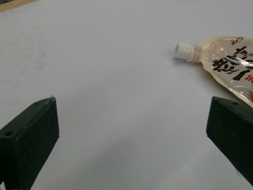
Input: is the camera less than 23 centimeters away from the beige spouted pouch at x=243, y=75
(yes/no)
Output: Yes
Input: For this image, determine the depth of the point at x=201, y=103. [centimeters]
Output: 17.4 centimeters
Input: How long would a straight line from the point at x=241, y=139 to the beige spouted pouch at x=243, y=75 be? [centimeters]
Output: 12.5 centimeters
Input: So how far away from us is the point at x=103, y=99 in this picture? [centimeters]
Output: 17.7 centimeters
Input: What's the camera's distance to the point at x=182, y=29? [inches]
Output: 9.7 inches
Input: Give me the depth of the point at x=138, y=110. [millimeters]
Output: 170 millimeters
